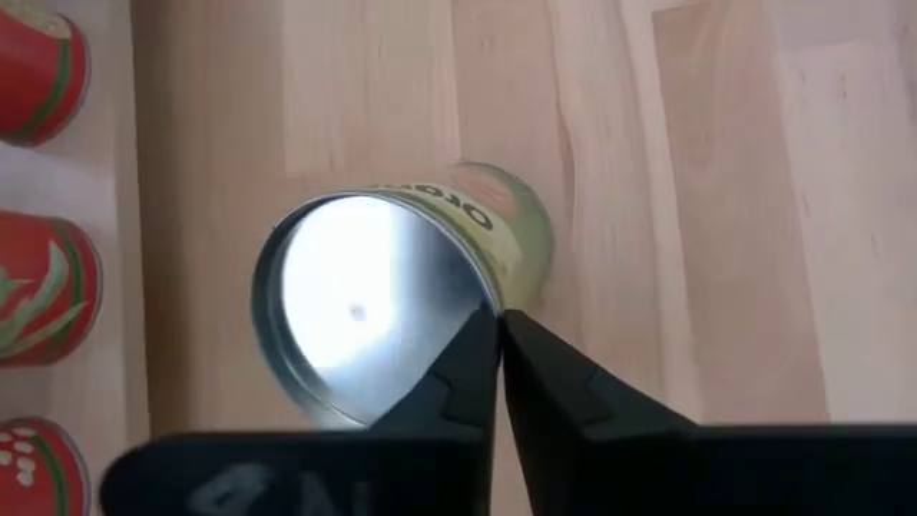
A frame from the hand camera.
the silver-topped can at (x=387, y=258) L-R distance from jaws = 2.8 cm left
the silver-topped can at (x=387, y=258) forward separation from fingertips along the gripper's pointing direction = 1.2 cm
